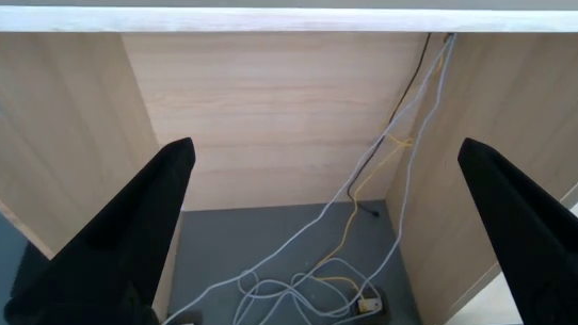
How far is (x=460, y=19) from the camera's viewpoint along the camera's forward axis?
0.713 ft

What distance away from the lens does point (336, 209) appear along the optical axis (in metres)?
1.244

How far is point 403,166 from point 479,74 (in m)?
0.432

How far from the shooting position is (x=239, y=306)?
1048 millimetres

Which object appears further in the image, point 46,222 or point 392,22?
point 46,222

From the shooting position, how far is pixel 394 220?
46.90 inches

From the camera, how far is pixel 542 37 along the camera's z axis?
21.92 inches

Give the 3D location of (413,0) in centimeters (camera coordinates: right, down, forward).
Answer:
(8.2, -10.6, 22.9)

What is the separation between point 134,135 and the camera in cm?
83.0

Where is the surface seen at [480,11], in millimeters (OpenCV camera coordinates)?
(120, -95, 217)

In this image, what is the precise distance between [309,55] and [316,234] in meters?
0.611

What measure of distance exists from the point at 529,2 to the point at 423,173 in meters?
0.775

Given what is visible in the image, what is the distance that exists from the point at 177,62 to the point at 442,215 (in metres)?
0.744

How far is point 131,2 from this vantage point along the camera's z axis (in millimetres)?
213

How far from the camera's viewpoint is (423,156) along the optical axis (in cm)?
95.7

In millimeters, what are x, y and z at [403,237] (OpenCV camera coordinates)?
(372, 244, 1122)

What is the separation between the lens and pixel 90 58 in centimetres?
64.2

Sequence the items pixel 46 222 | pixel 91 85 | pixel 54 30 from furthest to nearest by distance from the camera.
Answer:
pixel 91 85 → pixel 46 222 → pixel 54 30

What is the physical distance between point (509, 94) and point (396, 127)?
0.390 m

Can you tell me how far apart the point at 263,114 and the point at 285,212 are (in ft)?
1.383

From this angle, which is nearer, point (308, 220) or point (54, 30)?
point (54, 30)

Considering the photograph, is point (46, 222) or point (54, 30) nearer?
point (54, 30)

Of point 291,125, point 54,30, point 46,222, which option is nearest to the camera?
point 54,30
